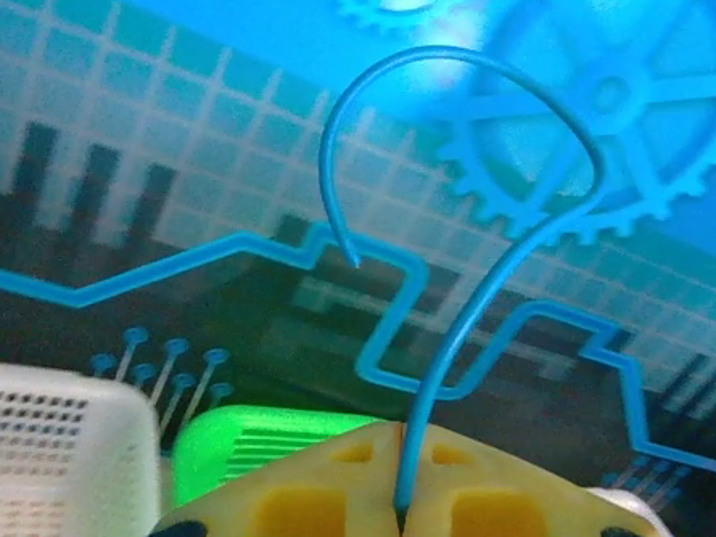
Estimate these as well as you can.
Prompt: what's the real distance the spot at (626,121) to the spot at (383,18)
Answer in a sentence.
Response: That's roughly 22.0 cm.

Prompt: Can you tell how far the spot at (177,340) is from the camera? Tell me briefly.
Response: Around 57.9 cm.

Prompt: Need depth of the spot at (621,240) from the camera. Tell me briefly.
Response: 56.7 cm, roughly.

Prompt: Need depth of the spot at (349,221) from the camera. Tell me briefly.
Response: Around 52.5 cm.

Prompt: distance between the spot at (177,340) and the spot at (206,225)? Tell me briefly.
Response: About 12.5 cm.

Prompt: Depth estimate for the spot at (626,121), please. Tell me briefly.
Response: Approximately 49.5 cm.

